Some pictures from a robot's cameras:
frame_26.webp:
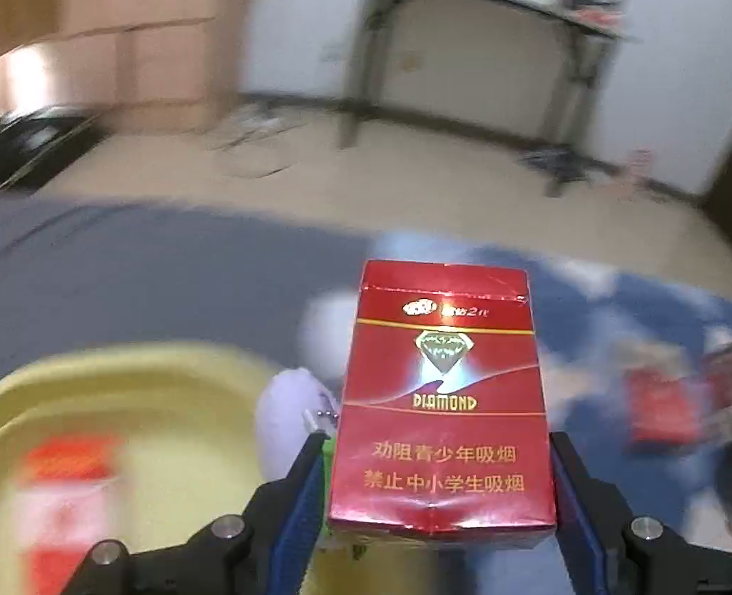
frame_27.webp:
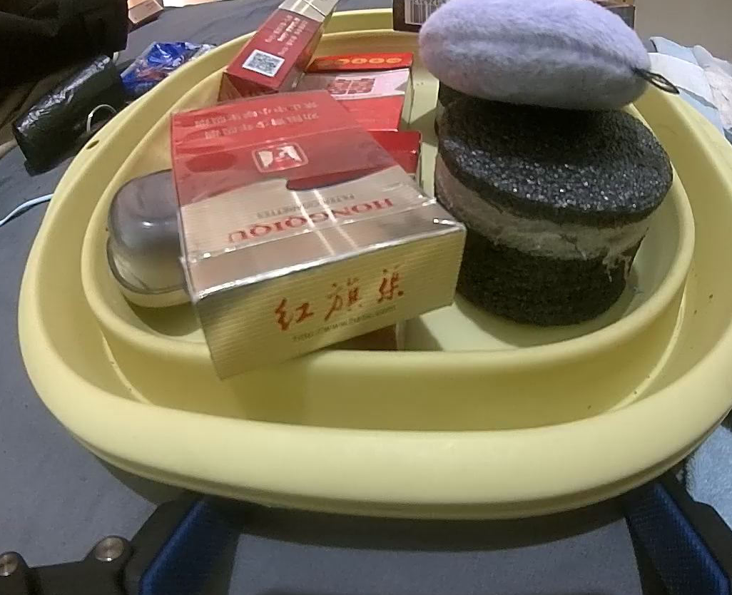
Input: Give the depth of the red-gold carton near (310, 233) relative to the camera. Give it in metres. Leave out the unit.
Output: 0.08
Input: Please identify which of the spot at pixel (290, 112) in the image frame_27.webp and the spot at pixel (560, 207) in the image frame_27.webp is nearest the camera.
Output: spot at pixel (560, 207) in the image frame_27.webp
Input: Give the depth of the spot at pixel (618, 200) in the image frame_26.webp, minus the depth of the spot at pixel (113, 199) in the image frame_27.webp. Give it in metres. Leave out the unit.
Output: 1.46
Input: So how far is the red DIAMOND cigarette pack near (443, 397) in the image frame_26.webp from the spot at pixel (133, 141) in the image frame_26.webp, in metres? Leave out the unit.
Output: 1.76
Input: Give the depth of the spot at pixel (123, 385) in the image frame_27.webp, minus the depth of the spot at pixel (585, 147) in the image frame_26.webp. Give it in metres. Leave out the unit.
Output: -1.63
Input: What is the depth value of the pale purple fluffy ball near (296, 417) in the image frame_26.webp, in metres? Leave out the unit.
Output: 0.15
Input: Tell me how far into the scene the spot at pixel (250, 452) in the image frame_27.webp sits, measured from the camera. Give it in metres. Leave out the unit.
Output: 0.07
